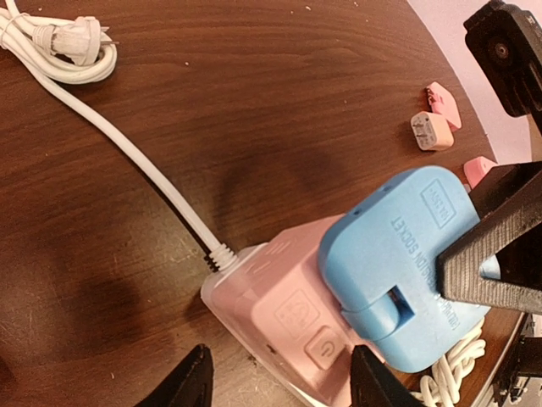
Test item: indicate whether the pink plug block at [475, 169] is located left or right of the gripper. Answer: right
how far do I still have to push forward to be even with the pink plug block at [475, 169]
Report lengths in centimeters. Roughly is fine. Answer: approx. 26 centimeters
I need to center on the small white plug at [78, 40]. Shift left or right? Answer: left
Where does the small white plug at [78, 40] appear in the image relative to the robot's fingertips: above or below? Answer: above
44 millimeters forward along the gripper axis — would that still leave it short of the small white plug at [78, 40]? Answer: yep
